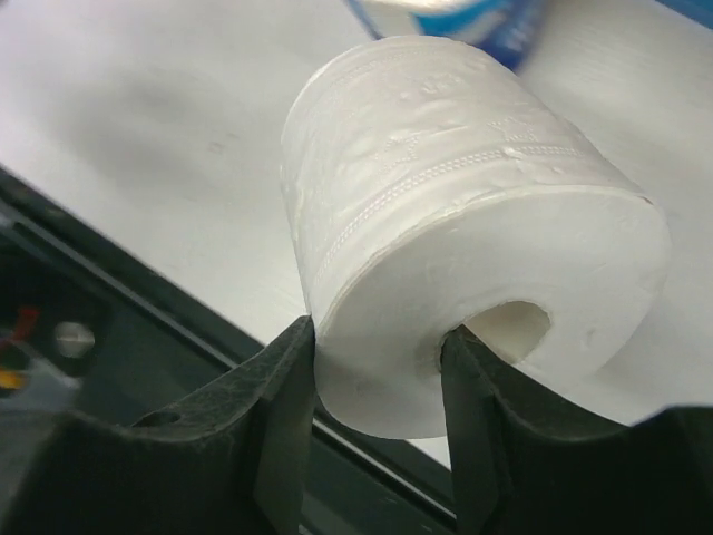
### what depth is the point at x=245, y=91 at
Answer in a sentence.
The distance from the camera to the point at x=245, y=91 is 37.0 centimetres.

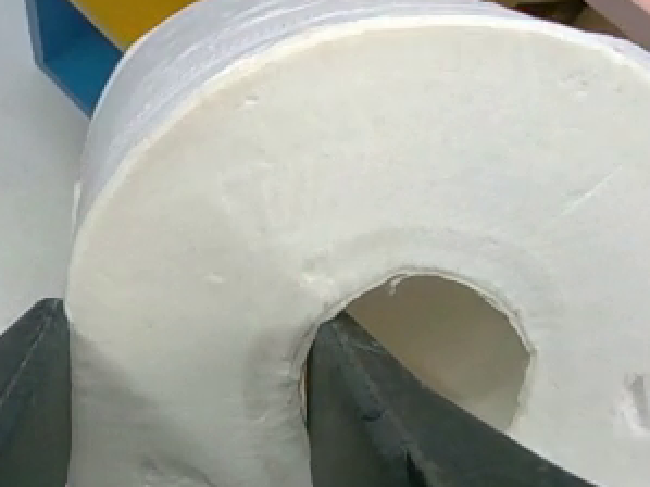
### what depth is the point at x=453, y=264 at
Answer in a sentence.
The distance from the camera to the point at x=453, y=264 is 13.5 centimetres.

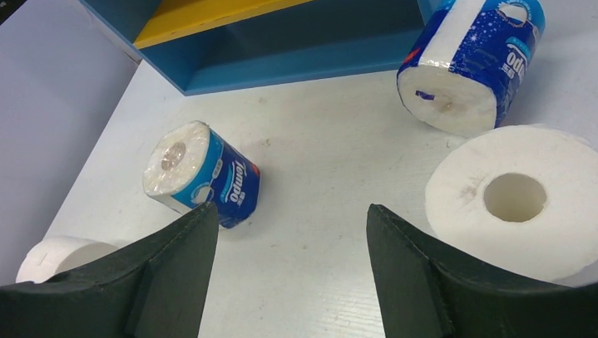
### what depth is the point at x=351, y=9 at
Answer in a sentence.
The distance from the camera to the point at x=351, y=9 is 59.0 centimetres.

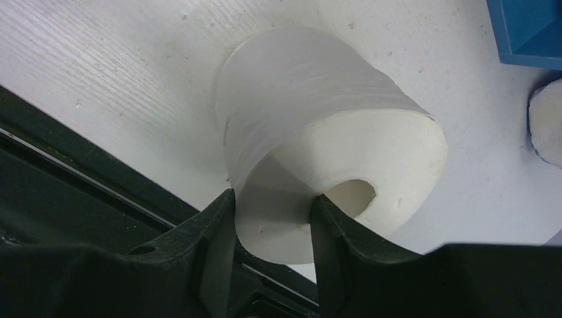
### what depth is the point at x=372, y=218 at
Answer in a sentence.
The distance from the camera to the point at x=372, y=218 is 15.1 centimetres.

